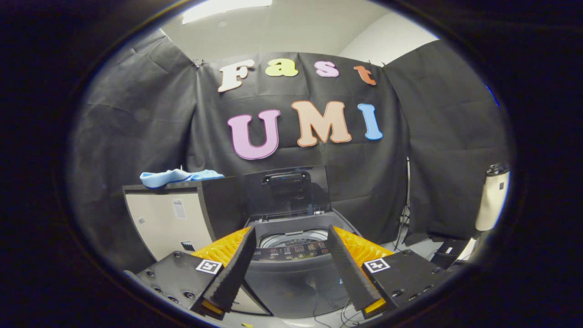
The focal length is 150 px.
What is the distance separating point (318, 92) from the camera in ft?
2.670

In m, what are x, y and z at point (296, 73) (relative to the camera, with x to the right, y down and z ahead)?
(0.011, -0.763, 0.818)

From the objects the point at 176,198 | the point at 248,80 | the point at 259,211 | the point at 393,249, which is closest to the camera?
the point at 176,198

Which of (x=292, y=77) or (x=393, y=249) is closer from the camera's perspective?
(x=292, y=77)

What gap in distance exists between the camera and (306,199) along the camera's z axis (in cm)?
62.3

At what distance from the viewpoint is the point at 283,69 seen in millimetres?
811

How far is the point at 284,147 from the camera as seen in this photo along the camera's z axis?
795 millimetres

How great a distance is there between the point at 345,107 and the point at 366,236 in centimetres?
100.0

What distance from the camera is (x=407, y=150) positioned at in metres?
0.892

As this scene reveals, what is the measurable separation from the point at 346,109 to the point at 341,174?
46.8 centimetres

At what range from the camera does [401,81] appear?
2.579 ft

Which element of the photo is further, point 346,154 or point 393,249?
point 393,249

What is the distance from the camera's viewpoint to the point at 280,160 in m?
0.798

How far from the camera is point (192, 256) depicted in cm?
6.1

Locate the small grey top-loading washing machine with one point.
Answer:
(294, 269)

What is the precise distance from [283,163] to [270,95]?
48.4 centimetres

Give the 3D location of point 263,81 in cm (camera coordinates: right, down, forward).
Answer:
(-20.0, -65.7, 79.4)

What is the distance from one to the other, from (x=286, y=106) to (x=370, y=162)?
0.637 m
